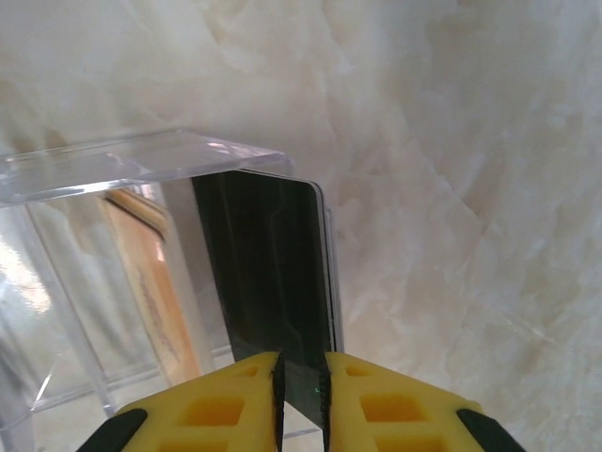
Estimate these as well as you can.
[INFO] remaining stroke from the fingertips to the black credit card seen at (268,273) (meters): 0.029
